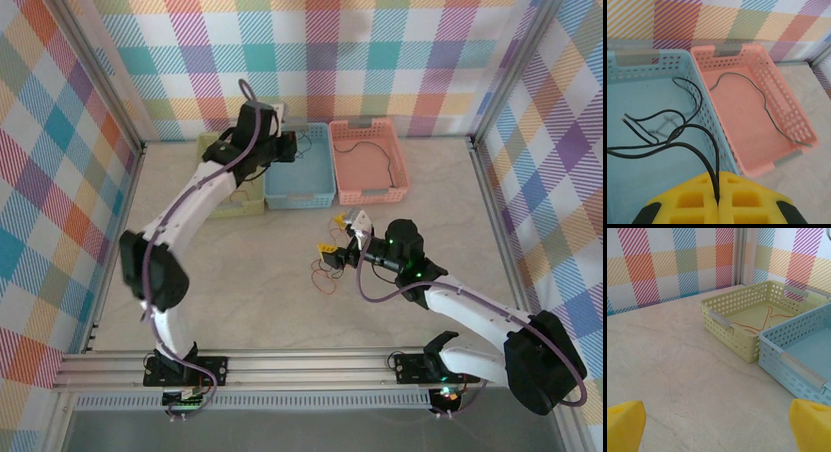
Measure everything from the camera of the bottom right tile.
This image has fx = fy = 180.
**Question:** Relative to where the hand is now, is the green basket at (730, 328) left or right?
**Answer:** right

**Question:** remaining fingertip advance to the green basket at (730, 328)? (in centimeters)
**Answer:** 30.1

